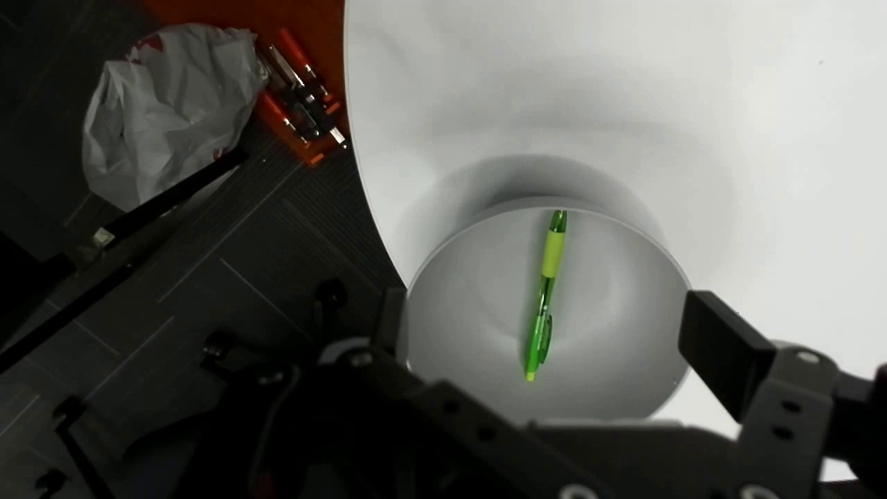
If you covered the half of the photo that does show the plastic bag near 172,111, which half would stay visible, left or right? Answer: right
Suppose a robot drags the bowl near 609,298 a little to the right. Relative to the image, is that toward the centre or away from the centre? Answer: away from the centre
